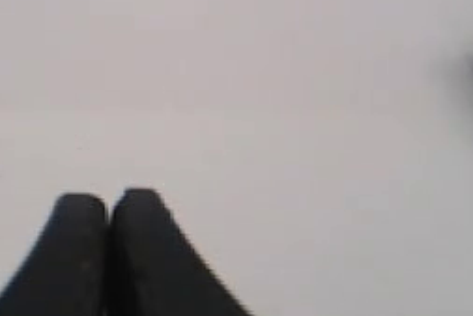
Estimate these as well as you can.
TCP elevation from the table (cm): 17.7
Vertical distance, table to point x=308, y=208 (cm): 0.0
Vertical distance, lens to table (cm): 26.7
